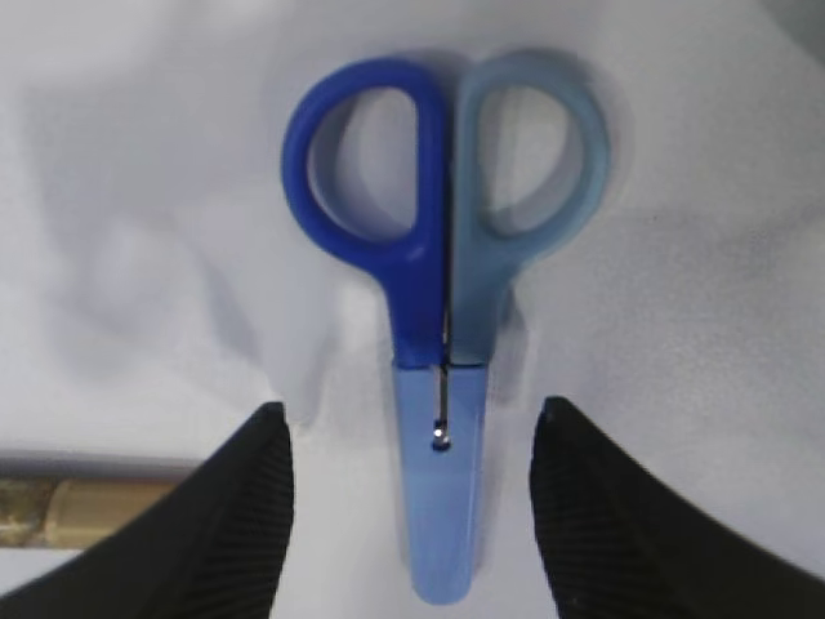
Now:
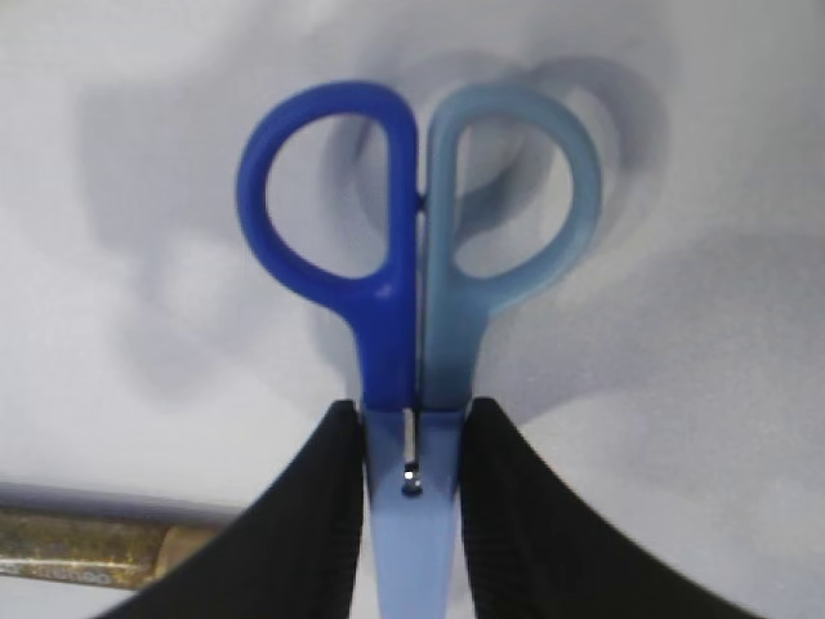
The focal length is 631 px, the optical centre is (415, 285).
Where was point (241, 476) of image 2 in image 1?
[136, 421]
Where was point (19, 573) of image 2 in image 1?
out of view
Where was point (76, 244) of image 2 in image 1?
out of view
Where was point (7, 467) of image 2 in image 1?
out of view
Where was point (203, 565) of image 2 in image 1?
on the gripper
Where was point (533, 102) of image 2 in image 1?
moved
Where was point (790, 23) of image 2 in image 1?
out of view
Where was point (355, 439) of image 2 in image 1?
on the gripper
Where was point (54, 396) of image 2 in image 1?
out of view
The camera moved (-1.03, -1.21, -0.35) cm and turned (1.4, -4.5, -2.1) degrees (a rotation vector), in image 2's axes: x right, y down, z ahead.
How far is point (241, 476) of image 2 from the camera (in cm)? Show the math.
In image 1: (136, 421)
Lens distortion: small
Corrected for the turn = (136, 421) rotated by (-1.4, 4.5, 2.1) degrees = (187, 424)
Disparity in x = 187 - 241 = -54 px
Pixels from centre = 187 - 415 = -228 px
Depth = (focal length * move right - pixels from centre * move ahead) / disparity = (631 * (-1.03) - (-228) * (-0.35)) / (-54) = (-649.93 - 79.8) / (-54) = -729.73 / (-54) = 13.5 cm
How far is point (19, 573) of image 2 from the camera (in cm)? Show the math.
In image 1: out of view, so can't triangulate
Depth by eye ≈ 14.1 cm
